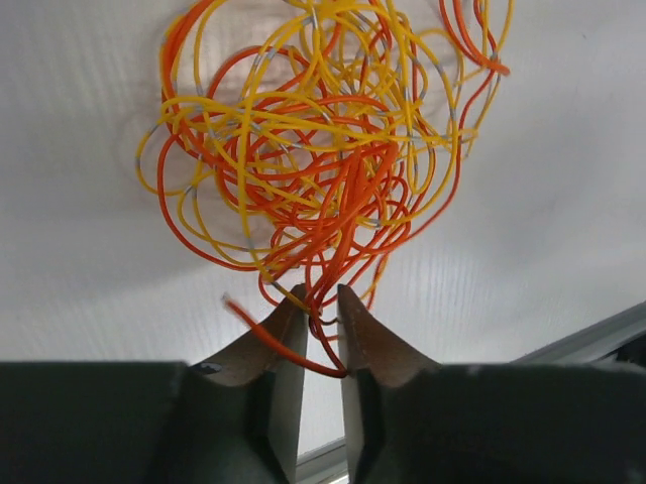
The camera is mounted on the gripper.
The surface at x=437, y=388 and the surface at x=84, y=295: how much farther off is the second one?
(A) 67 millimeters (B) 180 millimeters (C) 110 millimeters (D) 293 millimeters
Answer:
C
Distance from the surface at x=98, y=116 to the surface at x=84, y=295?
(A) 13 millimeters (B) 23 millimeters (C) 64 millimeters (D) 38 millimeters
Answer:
C
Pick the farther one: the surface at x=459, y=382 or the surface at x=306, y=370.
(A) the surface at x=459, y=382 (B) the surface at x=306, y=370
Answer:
B
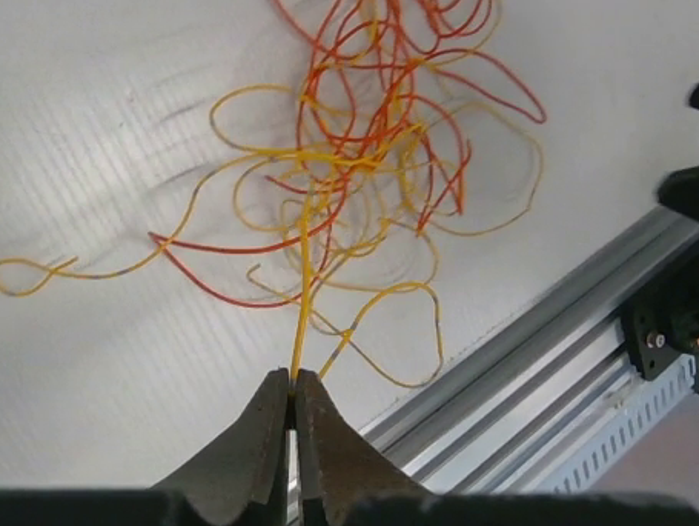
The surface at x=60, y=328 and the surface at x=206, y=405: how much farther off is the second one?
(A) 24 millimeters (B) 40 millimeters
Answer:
B
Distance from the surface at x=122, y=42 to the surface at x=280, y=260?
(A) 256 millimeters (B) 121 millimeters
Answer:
B
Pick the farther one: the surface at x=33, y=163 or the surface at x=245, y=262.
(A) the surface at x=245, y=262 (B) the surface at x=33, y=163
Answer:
A
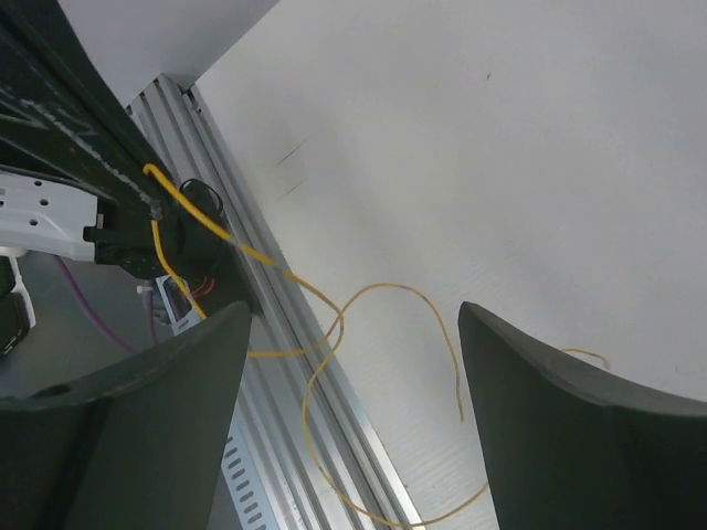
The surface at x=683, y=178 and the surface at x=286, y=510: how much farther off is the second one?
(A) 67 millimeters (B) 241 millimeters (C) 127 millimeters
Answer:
A
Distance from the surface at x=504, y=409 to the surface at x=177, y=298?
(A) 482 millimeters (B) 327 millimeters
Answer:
A
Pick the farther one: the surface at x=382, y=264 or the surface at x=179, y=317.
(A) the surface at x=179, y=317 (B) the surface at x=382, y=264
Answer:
A
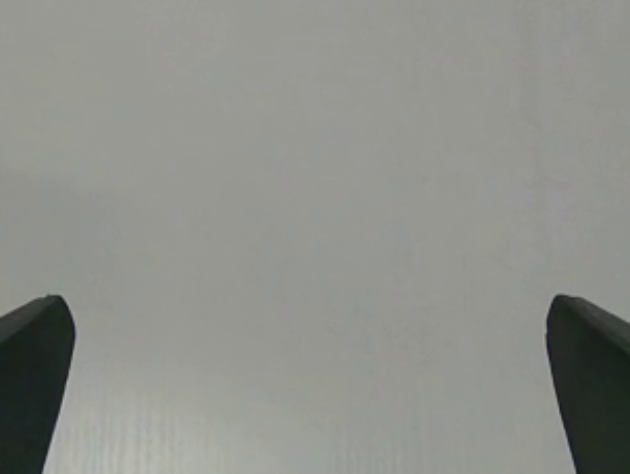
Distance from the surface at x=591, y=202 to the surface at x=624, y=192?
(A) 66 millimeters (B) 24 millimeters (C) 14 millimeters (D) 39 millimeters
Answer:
D
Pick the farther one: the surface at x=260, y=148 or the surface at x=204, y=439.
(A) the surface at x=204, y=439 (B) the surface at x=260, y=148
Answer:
B
